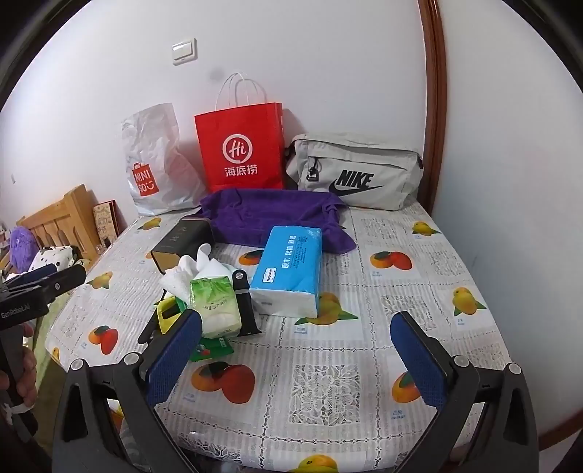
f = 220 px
how much farther is the spot at pixel [290, 175] compared to the spot at pixel [381, 252]
[A] 0.195 m
[B] 0.123 m
-> A
The spot at pixel [484, 274] vs the spot at pixel [369, 89]: is the first one nearer the camera?
[A] Yes
[B] No
-> A
Depth of the spot at pixel [277, 159] from the viewer?
[A] 0.147 m
[B] 0.291 m
[C] 0.576 m
-> C
how far away is the spot at pixel [474, 145] from the camera in this shot
[A] 0.620 m
[B] 0.283 m
[C] 0.419 m
-> C
Could you estimate how far the spot at pixel [294, 162] is from the camera?
[A] 0.597 m
[B] 0.272 m
-> A
